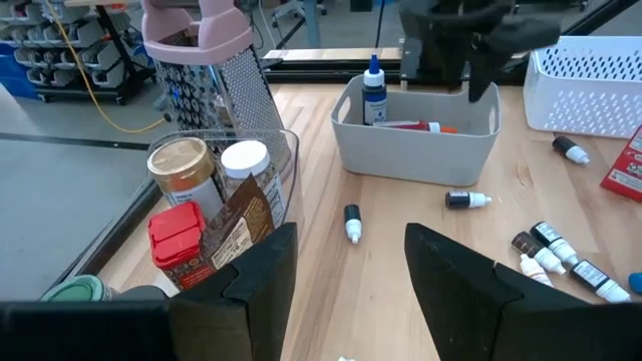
In this image, the blue-capped bottle at x=374, y=90 is behind point x=115, y=263 by roughly 3.3 in.
From where the picture was taken, point x=343, y=39 is about 119.8 in away.
Between point x=24, y=71 and point x=304, y=59, the one closer to the camera is point x=304, y=59.
Between the blue-capped bottle at x=374, y=90 and point x=304, y=59, the distance is 12.7 in.
Point x=77, y=222 is more remote from the camera than point x=386, y=306 by 53.7 in.
Point x=115, y=263 and point x=343, y=39 sit about 120.8 in from each other.
